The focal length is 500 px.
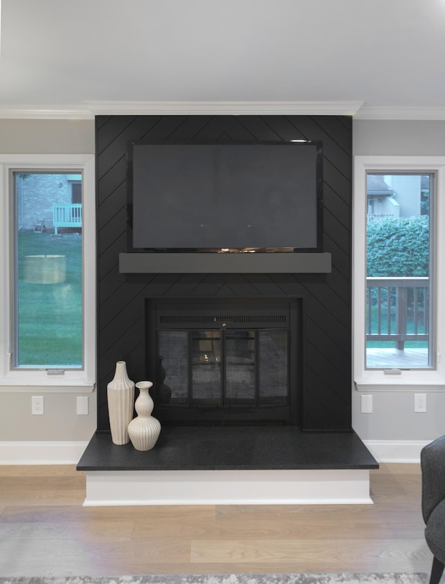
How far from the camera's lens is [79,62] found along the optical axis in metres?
2.55

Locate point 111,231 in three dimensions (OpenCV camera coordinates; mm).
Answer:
(-733, -402, 3326)

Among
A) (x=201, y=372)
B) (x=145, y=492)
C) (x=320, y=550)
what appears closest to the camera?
(x=320, y=550)

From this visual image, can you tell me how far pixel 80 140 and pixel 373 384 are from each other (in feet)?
8.61

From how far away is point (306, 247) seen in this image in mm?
3297

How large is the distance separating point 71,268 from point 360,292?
205 centimetres

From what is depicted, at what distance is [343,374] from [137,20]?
242 centimetres

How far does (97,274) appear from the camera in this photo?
3.33m

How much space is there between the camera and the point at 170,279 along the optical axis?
334 cm

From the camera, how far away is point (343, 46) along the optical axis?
236 cm

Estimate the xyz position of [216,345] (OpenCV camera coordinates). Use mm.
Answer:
(-41, 374, 3494)

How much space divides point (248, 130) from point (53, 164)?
1.35 metres

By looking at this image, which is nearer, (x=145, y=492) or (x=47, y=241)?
(x=145, y=492)

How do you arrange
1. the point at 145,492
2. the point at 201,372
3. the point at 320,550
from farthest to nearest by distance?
the point at 201,372
the point at 145,492
the point at 320,550

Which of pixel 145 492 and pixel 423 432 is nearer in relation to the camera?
pixel 145 492

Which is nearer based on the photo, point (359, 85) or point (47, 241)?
point (359, 85)

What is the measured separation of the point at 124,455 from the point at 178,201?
1.61 meters

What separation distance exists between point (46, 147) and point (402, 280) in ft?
8.72

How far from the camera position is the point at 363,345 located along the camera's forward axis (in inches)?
139

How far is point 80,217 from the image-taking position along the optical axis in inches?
141

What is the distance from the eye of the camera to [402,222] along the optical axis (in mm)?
3598

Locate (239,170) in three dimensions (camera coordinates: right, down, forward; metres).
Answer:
(0.11, -0.79, 3.28)

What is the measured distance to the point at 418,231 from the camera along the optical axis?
11.8ft
